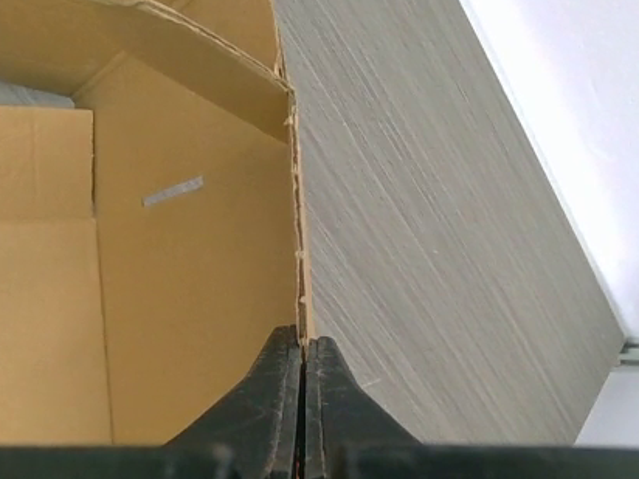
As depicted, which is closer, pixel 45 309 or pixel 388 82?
pixel 45 309

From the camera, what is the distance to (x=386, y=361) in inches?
17.92

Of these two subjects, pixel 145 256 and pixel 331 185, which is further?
pixel 331 185

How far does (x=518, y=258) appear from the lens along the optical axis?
57.2 cm

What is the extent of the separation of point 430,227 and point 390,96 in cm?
11.0

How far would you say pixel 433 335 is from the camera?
1.605 feet

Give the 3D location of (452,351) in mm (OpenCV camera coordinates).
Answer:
(110, 93, 500)

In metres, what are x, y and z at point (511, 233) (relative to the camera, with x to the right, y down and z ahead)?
(0.179, -0.005, 0.569)

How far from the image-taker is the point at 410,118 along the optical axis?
0.504 metres

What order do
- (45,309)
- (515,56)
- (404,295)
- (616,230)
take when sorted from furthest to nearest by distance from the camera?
(616,230), (515,56), (404,295), (45,309)

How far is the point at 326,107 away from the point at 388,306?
15.5cm

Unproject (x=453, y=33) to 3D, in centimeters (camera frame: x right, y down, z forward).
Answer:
(12.0, -18.4, 55.2)

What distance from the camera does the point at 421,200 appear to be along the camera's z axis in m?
0.500

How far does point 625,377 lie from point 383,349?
38.6cm

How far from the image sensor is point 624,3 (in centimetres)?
51.8

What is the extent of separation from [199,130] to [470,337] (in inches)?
13.77

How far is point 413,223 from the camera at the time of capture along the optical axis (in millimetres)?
490

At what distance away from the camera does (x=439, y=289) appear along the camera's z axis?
0.500 meters

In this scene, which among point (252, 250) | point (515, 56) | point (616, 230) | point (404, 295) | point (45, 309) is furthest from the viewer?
point (616, 230)

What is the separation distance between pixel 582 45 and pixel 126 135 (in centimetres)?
44.3

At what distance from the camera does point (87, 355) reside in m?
0.315

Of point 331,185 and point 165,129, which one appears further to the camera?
point 331,185
